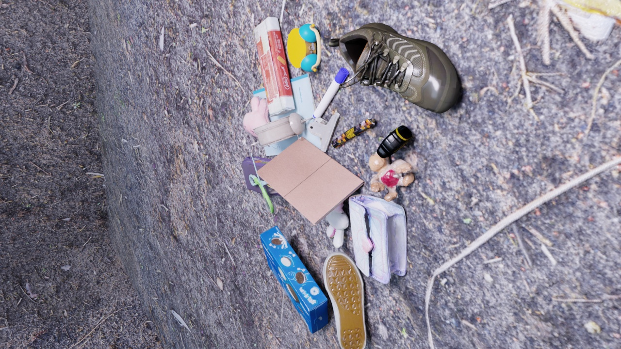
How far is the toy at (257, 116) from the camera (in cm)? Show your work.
Edges: (265, 99), (250, 134)
Physical span across the line of sight ≈ 10.0 cm
Apparent span = sqrt((265 - 250)^2 + (134 - 99)^2) = 38 px
Focal length ≈ 450 px
Depth = focal length * physical span / apparent span = 450 * 10.0 / 38 = 118.4 cm
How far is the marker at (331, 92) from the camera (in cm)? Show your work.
Edges: (346, 68), (314, 118)
Physical span across the line of sight ≈ 12.5 cm
Apparent span = sqrt((346 - 314)^2 + (118 - 68)^2) = 59 px
Depth = focal length * physical span / apparent span = 450 * 12.5 / 59 = 95.3 cm
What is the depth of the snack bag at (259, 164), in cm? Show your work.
Edges: (260, 157), (260, 193)
Physical span across the line of sight ≈ 9.9 cm
Apparent span = 193 - 157 = 36 px
Depth = focal length * physical span / apparent span = 450 * 9.9 / 36 = 123.8 cm
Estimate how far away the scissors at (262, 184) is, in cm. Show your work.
Edges: (249, 157), (273, 207)
Physical span across the line of sight ≈ 13.8 cm
Apparent span = sqrt((273 - 249)^2 + (207 - 157)^2) = 55 px
Depth = focal length * physical span / apparent span = 450 * 13.8 / 55 = 112.9 cm
